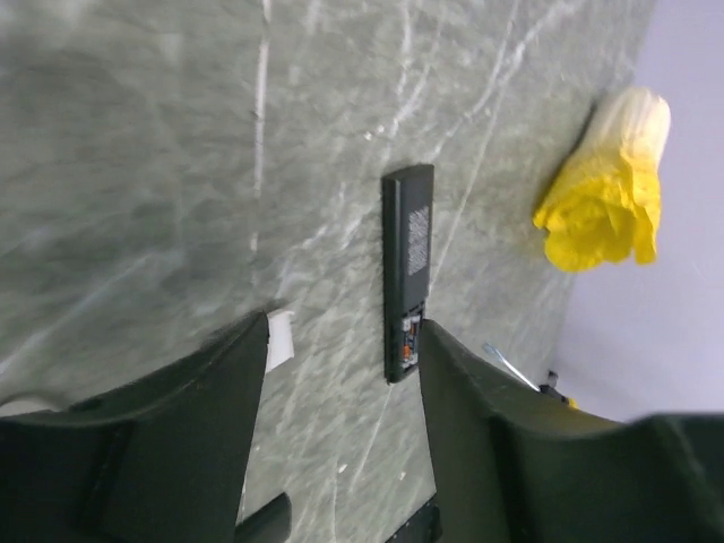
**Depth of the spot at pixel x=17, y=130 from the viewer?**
12.3 cm.

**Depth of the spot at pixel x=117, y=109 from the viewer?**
14.0 cm.

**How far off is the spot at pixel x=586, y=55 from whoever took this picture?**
43.5 cm.

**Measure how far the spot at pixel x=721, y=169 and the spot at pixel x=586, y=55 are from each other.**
29.3 cm.

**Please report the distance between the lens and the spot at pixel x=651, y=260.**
41.8 cm.

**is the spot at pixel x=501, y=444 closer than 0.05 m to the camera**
No.

